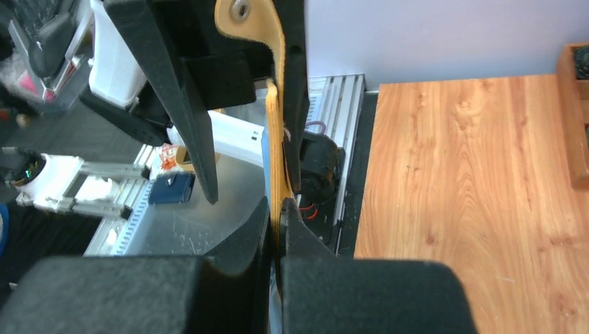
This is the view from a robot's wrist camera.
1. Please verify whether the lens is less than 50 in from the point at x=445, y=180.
Yep
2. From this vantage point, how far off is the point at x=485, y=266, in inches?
16.7 in
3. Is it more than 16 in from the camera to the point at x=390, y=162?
Yep
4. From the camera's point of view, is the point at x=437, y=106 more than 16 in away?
Yep
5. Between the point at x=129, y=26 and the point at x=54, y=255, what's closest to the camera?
The point at x=129, y=26
